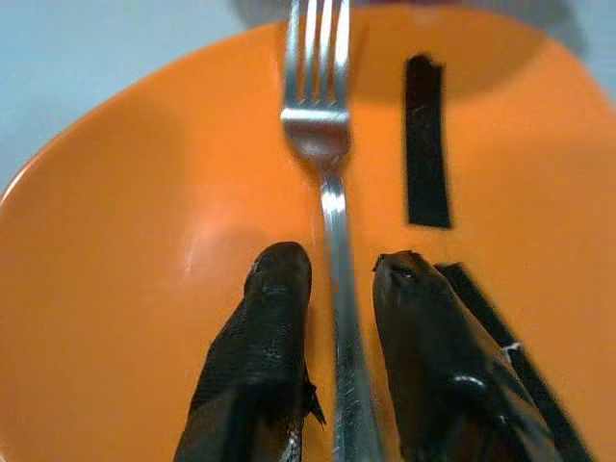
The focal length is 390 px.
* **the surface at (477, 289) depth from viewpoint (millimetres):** 117
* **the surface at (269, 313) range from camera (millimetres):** 70
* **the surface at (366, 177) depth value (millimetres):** 130
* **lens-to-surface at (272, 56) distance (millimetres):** 139
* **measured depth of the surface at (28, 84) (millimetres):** 140
